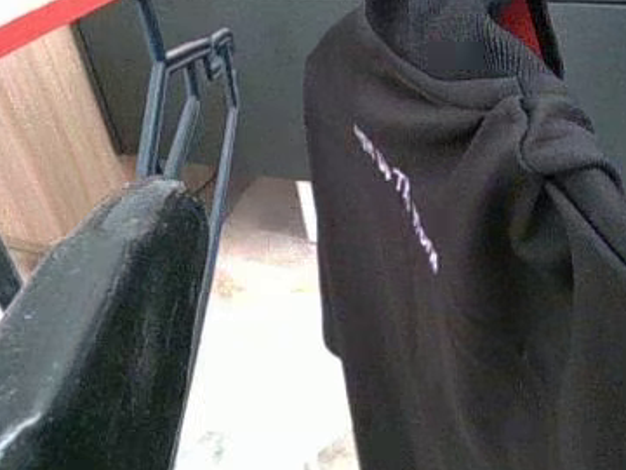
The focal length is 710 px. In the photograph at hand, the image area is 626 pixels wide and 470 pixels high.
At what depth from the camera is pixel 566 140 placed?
0.21 metres

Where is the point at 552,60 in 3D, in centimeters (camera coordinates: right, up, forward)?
(9.2, 6.7, 26.2)

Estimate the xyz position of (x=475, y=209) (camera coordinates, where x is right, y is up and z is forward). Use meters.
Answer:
(0.054, 0.008, 0.230)

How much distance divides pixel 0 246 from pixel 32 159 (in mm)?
811

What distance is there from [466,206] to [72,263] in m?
0.18

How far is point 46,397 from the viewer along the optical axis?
0.06 meters

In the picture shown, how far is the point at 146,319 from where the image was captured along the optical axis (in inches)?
2.90

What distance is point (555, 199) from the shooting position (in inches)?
8.12

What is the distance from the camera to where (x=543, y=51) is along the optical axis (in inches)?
10.15

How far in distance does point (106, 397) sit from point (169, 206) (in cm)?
2.6

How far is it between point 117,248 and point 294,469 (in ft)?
3.21

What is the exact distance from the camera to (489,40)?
234 mm

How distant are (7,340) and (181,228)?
2.6cm

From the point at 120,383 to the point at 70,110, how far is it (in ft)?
4.05

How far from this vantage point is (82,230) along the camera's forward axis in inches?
3.11

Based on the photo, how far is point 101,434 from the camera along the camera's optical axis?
0.07 meters

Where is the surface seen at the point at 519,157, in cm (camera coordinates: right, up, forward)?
(6.4, 2.4, 21.3)

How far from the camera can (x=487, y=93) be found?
0.767 feet
